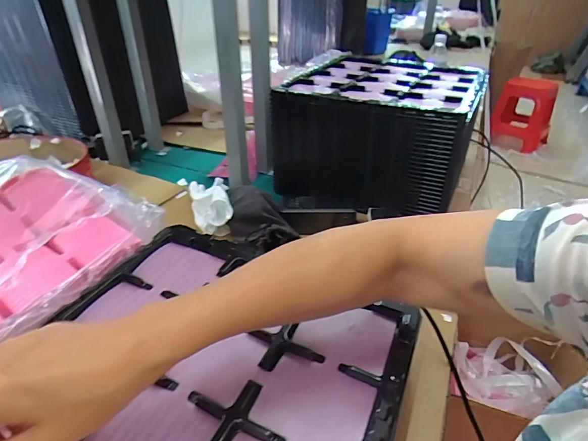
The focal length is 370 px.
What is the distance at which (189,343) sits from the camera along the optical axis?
24.2 cm

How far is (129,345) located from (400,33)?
8.334 feet

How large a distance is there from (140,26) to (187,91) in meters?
0.29

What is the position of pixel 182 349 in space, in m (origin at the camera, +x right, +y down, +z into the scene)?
(-0.073, 0.084, 0.239)

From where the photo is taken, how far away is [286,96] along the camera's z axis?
647 mm

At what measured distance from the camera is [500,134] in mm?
2458

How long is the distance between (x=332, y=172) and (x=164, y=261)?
385 mm

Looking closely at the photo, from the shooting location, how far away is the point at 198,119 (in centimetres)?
108.2

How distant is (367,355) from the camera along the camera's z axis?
0.37 m

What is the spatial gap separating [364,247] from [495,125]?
2598 millimetres

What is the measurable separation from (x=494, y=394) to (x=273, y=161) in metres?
0.65

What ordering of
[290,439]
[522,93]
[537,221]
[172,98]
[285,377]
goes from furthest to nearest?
[522,93], [172,98], [285,377], [290,439], [537,221]

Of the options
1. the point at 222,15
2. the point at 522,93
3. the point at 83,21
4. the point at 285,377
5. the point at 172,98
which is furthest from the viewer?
the point at 522,93

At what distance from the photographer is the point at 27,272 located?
0.41 metres

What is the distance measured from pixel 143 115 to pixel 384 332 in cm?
83.1

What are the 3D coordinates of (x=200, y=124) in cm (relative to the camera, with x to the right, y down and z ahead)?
(-27.6, -28.2, 107.8)

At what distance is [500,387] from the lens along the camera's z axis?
2.397 feet

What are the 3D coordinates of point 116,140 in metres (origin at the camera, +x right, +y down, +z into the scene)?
(-0.404, -0.183, 0.835)

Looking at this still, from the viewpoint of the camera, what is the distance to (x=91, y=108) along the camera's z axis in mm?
796

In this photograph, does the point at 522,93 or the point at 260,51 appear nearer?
the point at 260,51

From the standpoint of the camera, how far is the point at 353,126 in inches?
24.81

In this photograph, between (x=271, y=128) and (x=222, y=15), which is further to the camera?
(x=271, y=128)

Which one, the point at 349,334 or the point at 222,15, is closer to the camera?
the point at 349,334
